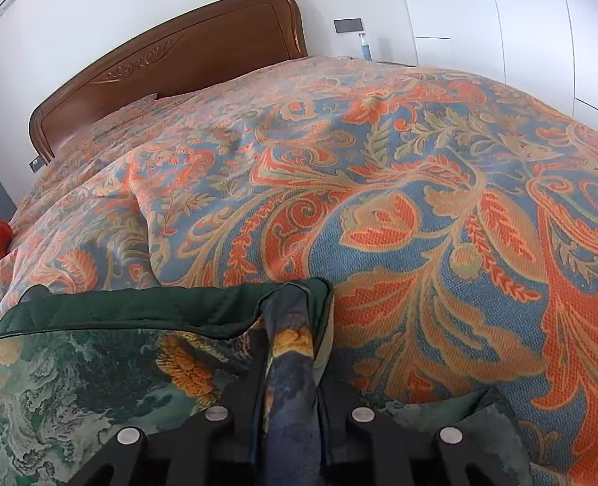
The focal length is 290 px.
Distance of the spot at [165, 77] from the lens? 129.4 cm
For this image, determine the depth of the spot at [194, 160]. 28.8 cm
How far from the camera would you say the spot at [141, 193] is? 27.1 cm
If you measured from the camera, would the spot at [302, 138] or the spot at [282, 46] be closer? the spot at [302, 138]
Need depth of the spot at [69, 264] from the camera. 21.1 cm
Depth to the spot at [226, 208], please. 20.3 cm
